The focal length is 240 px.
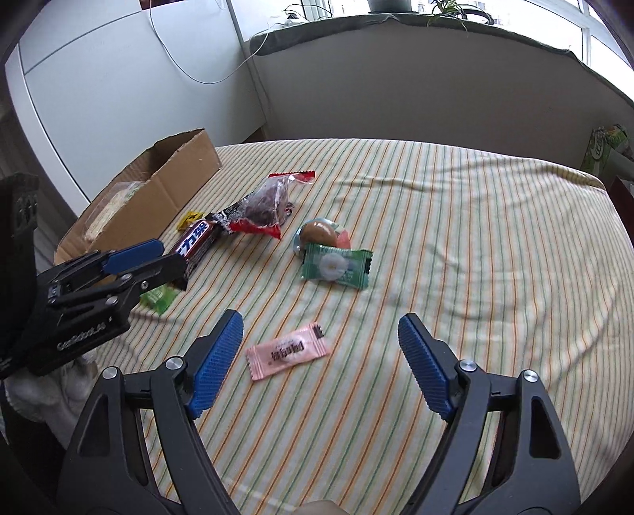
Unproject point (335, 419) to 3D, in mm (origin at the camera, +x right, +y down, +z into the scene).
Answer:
(9, 90, 107)

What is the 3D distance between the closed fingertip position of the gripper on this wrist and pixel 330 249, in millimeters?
52

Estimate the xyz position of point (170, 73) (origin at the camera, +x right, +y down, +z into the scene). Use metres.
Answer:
(-0.354, -0.425, 0.386)

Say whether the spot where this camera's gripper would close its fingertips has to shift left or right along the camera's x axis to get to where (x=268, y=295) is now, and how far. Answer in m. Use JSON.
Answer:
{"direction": "left", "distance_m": 0.036}

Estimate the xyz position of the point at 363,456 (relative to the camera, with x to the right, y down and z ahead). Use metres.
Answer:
(0.023, 0.106, 0.090)

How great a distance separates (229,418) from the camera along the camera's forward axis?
0.11 meters

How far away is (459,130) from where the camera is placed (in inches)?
21.29

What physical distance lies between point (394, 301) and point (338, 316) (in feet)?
0.12

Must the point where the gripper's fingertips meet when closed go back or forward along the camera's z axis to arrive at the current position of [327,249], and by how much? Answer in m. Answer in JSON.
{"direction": "forward", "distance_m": 0.037}

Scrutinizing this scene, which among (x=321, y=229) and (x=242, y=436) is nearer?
(x=242, y=436)

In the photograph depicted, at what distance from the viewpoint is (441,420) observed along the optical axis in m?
0.09

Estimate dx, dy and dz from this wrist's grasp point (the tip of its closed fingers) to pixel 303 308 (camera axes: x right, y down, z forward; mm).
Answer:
(-11, 1, 27)

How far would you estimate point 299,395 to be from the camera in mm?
119

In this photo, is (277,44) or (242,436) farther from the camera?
(277,44)

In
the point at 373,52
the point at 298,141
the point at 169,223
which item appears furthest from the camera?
the point at 373,52

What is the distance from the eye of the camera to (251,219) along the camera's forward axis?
7.44 inches

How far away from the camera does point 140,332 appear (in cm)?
16.2

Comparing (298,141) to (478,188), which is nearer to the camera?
(478,188)

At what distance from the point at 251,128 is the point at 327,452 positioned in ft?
2.75

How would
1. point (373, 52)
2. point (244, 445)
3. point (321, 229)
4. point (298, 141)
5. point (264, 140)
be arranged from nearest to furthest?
point (244, 445) < point (321, 229) < point (298, 141) < point (373, 52) < point (264, 140)

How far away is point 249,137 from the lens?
750mm

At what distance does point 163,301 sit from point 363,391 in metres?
0.17

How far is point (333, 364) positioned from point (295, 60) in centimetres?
75.7

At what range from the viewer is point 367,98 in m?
0.58

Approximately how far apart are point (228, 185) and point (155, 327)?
183 mm

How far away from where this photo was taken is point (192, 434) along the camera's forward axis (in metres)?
0.04

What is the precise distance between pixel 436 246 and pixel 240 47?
815 millimetres
